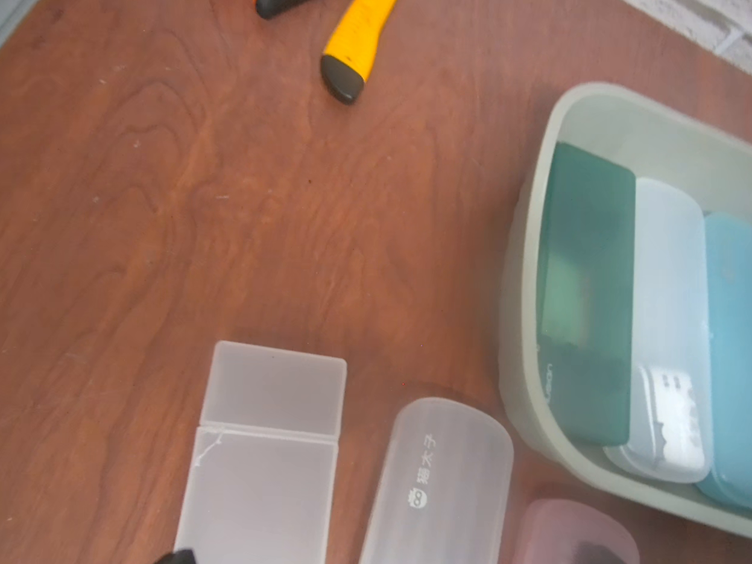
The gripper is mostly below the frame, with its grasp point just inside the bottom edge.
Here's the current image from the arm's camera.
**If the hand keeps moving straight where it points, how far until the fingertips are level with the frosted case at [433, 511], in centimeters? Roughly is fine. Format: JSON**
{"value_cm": 10}

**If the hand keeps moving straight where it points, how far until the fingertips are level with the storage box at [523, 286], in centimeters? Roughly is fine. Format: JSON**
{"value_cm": 15}

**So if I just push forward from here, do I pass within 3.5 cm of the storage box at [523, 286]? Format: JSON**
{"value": false}

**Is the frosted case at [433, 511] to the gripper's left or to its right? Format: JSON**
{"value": "right"}

